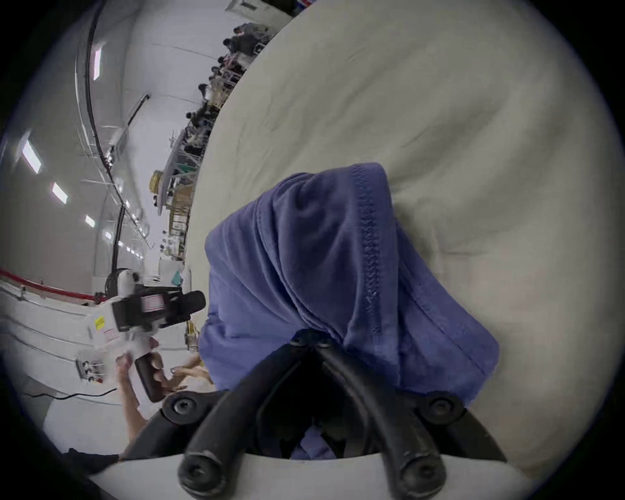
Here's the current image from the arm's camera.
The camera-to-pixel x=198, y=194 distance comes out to 78.0 centimetres.
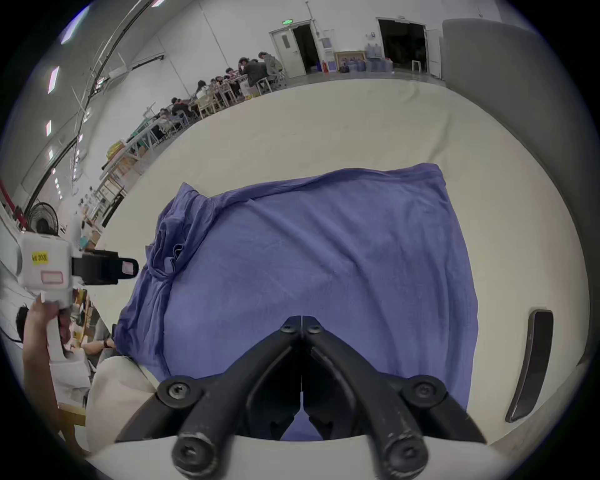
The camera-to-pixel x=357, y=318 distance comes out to 15.6 centimetres.
